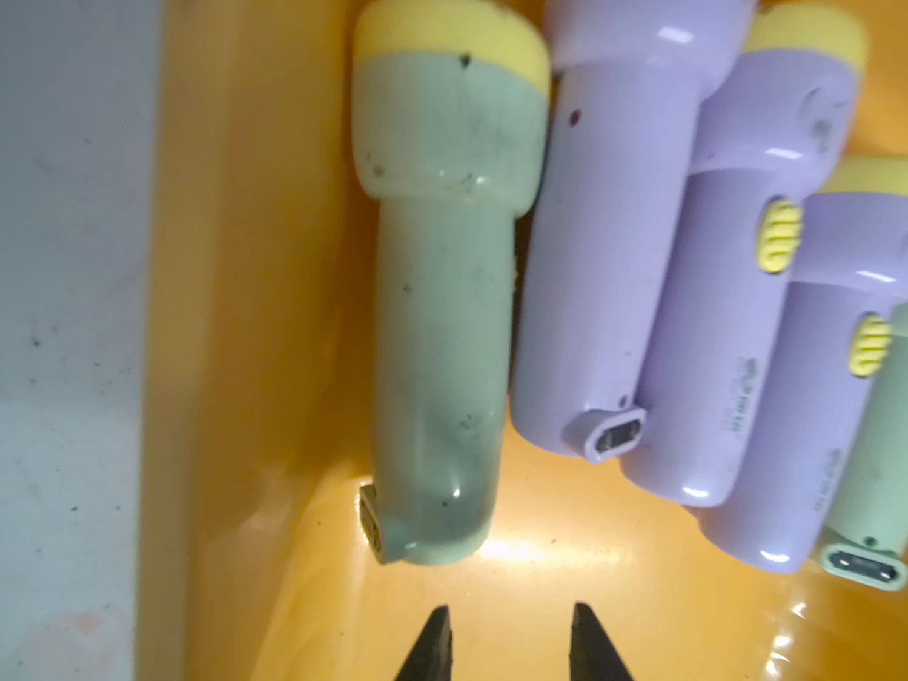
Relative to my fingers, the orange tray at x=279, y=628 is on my left.
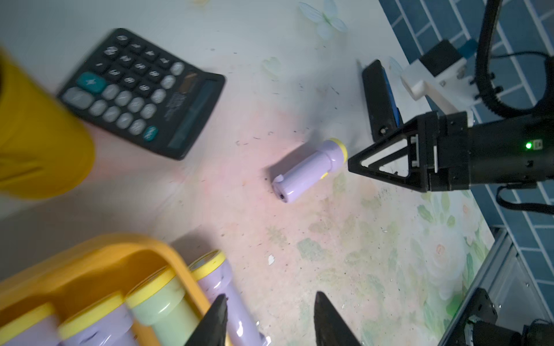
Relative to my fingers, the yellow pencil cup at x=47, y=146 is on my left.
